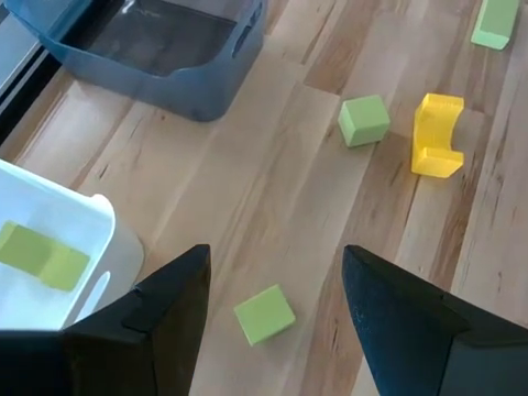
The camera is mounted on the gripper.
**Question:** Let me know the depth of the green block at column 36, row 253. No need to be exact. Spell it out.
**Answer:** Two hundred sixty-six millimetres

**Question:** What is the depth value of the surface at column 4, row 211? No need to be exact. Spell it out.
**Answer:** Two hundred ninety-six millimetres

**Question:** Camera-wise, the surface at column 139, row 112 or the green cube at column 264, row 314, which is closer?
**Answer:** The green cube at column 264, row 314

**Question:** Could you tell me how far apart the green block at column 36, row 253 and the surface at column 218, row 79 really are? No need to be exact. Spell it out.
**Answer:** One hundred ninety-six millimetres

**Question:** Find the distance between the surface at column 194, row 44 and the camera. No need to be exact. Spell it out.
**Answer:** Three hundred sixty-one millimetres

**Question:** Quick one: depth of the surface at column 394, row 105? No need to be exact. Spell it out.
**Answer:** Three hundred thirty-two millimetres

